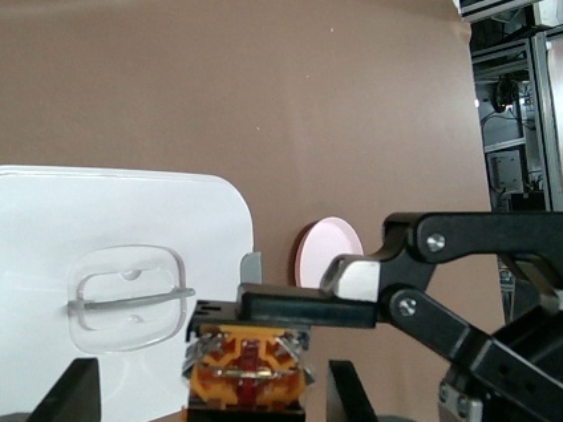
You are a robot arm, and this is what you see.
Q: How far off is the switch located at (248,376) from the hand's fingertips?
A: 15 millimeters, roughly.
